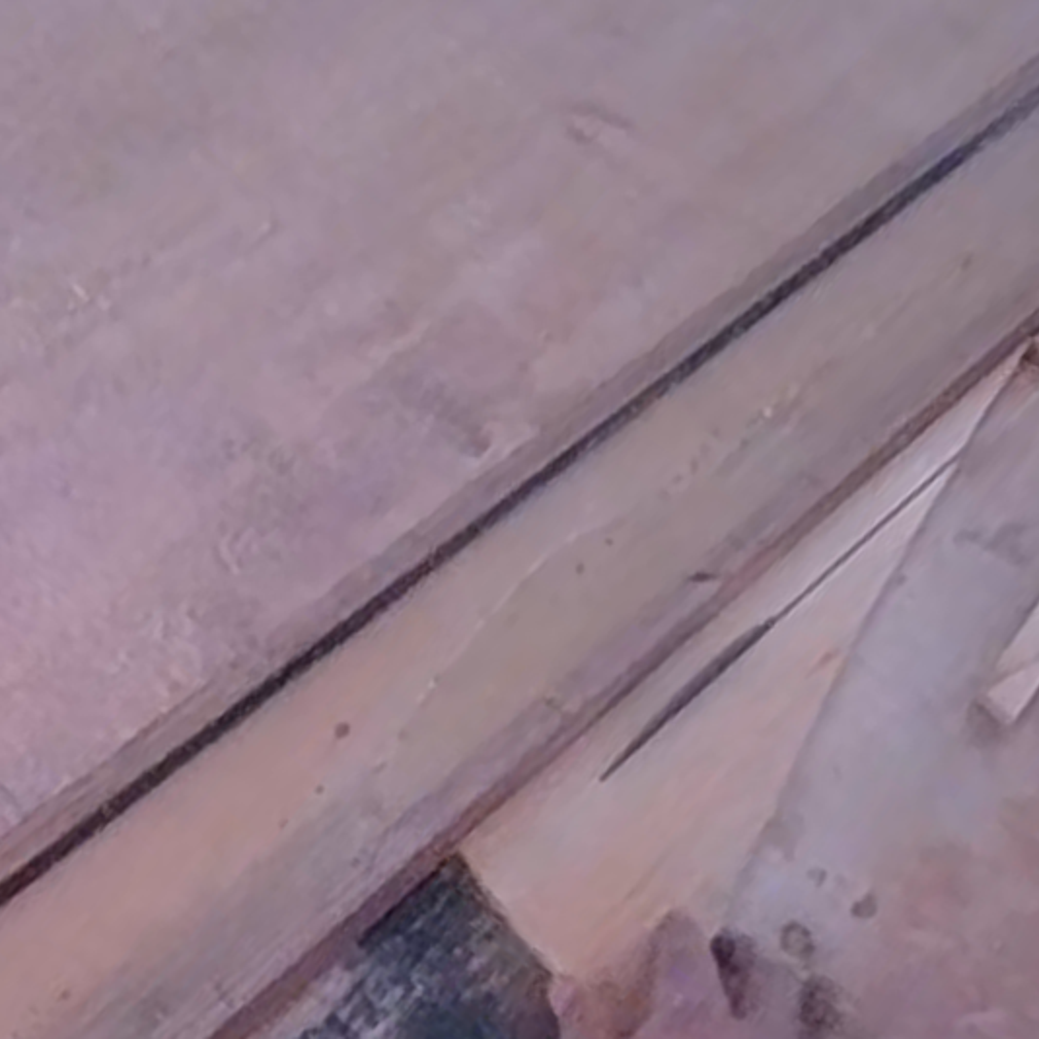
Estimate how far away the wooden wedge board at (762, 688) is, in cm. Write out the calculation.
Edge pixels: (463, 859), (1018, 363)
Actual size ≈ 34.5 cm
Apparent size = √((1018 - 463)² + (859 - 363)²) = 744 px
Focal length ≈ 1490 px
Depth = focal length · actual size / apparent size = 1490 · 34.5 / 744 = 69.1 cm
